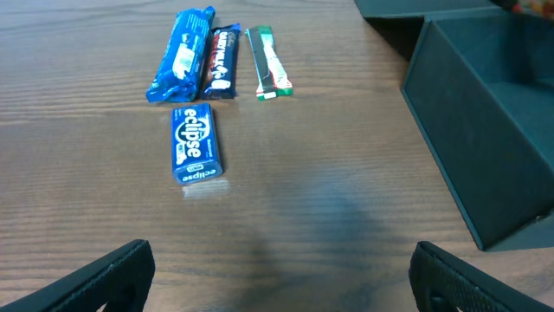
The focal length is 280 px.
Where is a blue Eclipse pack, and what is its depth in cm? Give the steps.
Location: (195, 155)
Edges: (172, 147), (215, 140)
Size in pixels = sqrt((215 - 172)^2 + (147 - 140)^2) = 44 px
Real size ≈ 3.8 cm
Distance = focal length * real size / size in pixels = 280 * 3.8 / 44 = 24.2 cm
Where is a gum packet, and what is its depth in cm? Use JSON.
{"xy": [275, 86], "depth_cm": 30.3}
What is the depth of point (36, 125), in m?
0.303
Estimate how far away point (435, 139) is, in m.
0.251
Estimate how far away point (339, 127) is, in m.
0.279
